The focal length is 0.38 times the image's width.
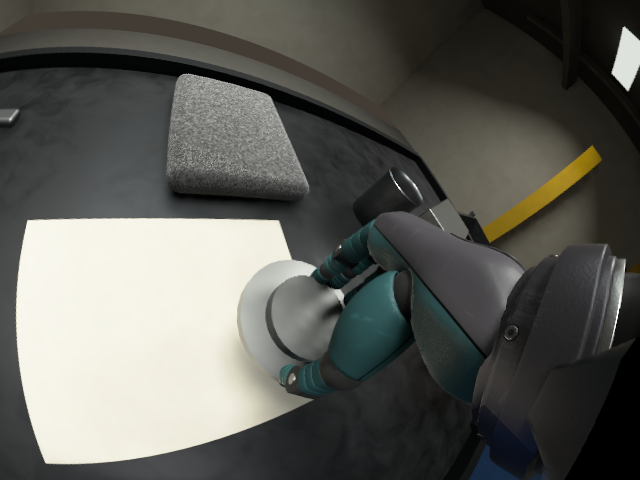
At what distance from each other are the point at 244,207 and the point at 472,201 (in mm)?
5283

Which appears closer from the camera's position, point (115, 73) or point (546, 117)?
point (115, 73)

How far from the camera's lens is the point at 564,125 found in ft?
8.60

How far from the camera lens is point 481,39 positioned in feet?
11.48

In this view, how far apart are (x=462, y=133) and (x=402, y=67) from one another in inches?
91.72

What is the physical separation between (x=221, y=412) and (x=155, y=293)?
0.428ft

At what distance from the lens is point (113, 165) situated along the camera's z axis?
0.22 meters

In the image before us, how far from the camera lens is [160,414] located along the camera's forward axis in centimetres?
14.1

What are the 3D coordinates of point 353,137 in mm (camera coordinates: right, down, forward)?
(106, -325, 722)

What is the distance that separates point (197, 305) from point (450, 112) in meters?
6.11

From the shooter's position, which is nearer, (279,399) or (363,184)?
(279,399)

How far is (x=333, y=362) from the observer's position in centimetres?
9.0

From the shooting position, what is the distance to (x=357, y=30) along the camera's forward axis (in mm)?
3695

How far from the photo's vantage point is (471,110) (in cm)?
414.0

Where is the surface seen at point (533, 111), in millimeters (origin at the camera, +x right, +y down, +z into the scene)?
(4310, -2594, 3082)

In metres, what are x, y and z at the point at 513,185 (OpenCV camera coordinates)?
(3.820, -1.076, 3.675)

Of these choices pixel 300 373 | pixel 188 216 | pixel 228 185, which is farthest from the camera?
pixel 228 185

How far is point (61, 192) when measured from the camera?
16.3cm

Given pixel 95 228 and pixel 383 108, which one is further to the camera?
pixel 383 108

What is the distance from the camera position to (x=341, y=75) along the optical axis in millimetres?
4732

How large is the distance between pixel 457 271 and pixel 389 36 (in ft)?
20.23

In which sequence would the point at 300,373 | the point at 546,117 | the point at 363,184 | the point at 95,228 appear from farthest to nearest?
the point at 546,117, the point at 363,184, the point at 95,228, the point at 300,373

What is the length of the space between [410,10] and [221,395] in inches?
249.05
